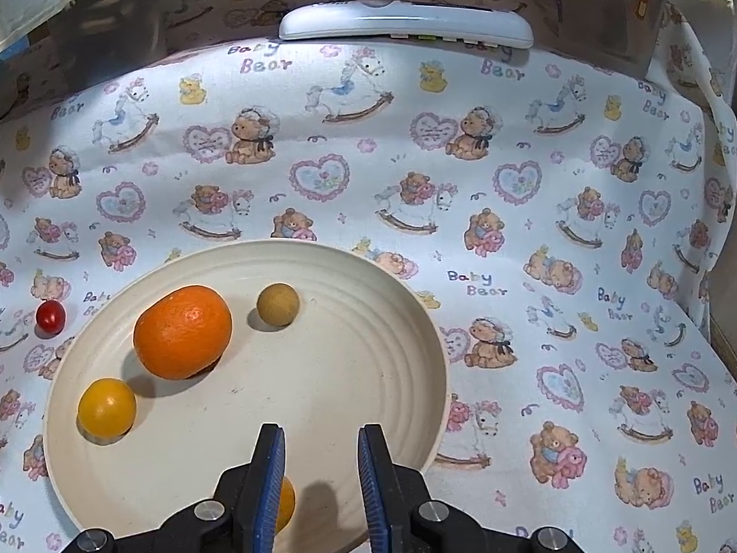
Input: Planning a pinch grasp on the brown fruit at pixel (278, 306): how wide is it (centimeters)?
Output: 2.3 centimeters
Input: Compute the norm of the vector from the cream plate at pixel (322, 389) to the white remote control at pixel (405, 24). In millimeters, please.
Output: 193 millimeters
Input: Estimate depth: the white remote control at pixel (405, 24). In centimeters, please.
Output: 15.3 centimeters
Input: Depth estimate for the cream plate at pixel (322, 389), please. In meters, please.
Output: 0.184 meters
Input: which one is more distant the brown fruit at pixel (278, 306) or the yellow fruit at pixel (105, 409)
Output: the brown fruit
